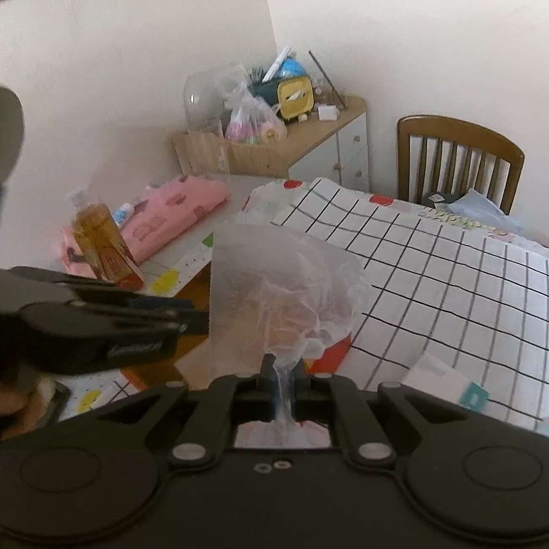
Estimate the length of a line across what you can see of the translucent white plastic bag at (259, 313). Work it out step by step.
Real size ≈ 7.3 cm
Edges: (210, 299), (343, 338)
Size in the image = sqrt((343 - 210)^2 + (338 - 299)^2) = 139 px
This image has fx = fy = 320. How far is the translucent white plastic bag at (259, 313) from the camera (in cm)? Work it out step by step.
Depth = focal length * real size / size in the image = 320 * 7.3 / 139 = 16.8 cm
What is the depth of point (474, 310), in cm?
33.4
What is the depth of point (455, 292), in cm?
35.9
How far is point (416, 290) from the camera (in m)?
0.37
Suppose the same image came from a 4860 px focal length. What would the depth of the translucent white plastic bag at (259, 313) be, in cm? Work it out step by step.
Depth = focal length * real size / size in the image = 4860 * 7.3 / 139 = 255.2 cm
